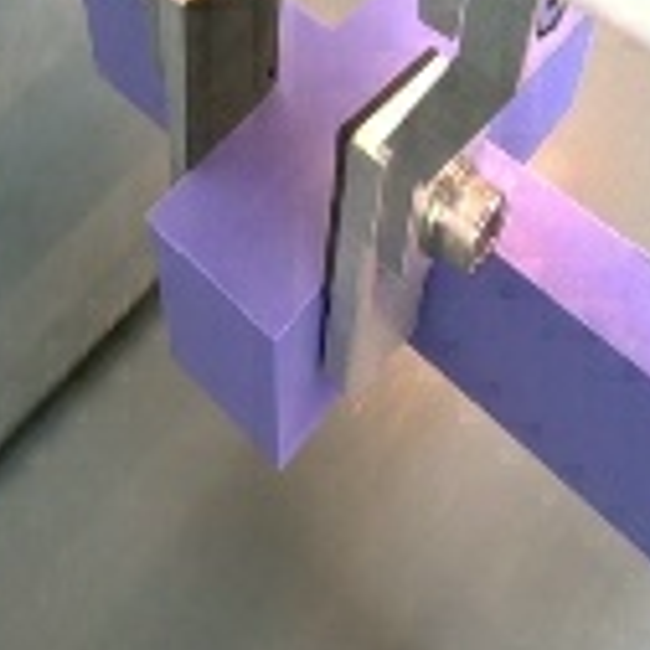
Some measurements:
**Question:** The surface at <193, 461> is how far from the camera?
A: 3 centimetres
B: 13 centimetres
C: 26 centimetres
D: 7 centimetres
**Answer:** C: 26 centimetres

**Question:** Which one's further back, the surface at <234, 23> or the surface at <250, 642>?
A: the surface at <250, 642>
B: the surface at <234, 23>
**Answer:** A: the surface at <250, 642>

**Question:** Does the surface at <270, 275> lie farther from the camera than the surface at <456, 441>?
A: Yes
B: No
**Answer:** B: No

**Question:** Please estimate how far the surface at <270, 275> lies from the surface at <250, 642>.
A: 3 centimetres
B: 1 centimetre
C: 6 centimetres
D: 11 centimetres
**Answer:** D: 11 centimetres

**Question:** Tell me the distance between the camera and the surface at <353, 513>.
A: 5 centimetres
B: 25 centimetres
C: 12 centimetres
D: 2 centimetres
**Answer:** B: 25 centimetres

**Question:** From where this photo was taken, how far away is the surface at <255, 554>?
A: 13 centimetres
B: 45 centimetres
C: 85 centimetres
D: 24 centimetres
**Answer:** D: 24 centimetres

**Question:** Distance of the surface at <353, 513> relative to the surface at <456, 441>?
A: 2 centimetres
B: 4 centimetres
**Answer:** B: 4 centimetres

